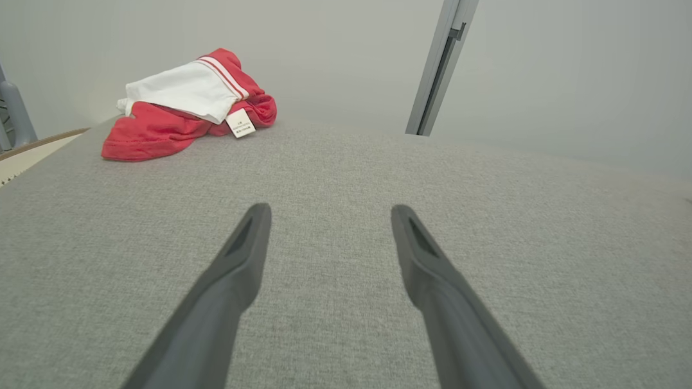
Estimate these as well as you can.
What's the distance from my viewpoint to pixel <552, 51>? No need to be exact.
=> About 67 cm from the camera.
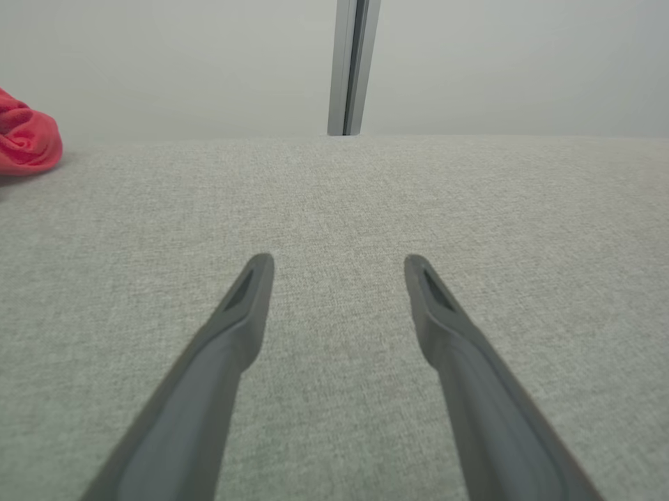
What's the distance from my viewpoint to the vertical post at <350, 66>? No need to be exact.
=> About 56 cm from the camera.
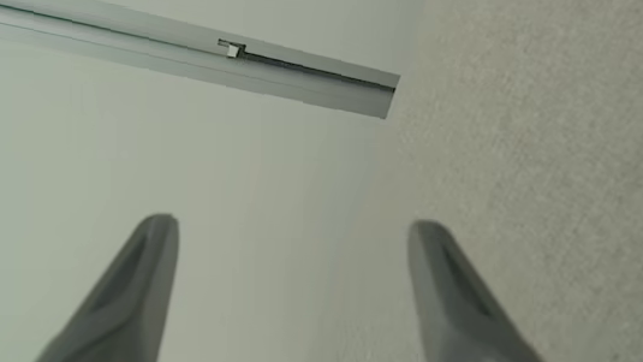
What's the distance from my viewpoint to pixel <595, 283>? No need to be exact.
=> About 20 cm from the camera.
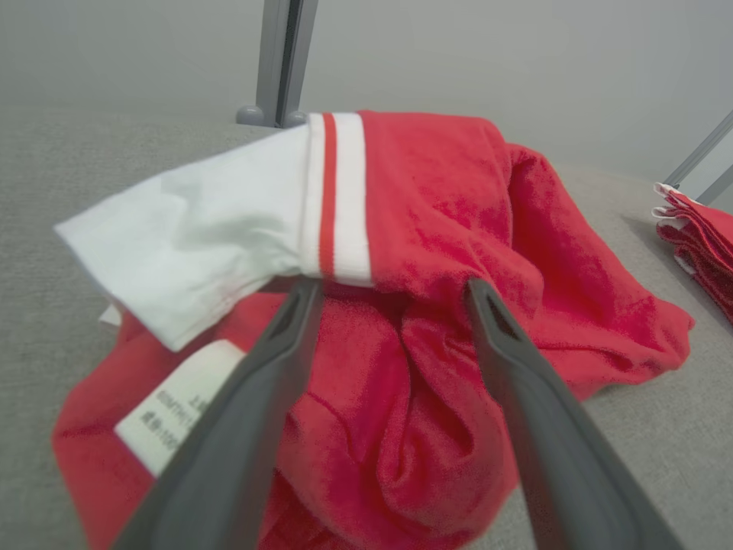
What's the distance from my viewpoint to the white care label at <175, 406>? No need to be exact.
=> About 9 cm from the camera.
